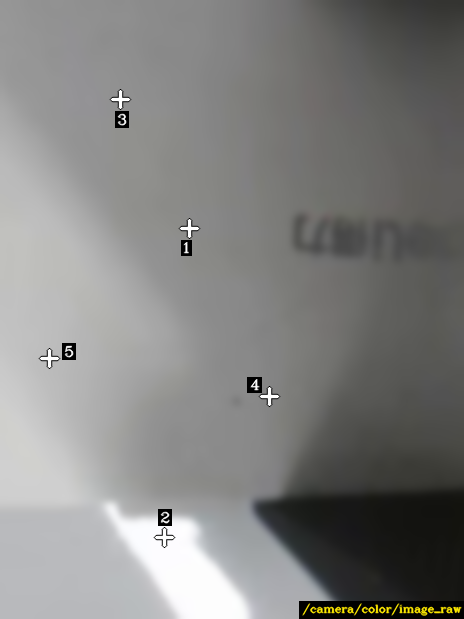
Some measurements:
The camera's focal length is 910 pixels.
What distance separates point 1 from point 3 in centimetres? Roughly 1.6 centimetres.
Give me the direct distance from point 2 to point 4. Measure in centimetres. Roughly 5.6 centimetres.
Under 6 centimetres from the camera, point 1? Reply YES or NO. NO.
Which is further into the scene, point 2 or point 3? Point 2.
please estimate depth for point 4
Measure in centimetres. Roughly 10.6 centimetres.
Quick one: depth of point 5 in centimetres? Roughly 9.9 centimetres.
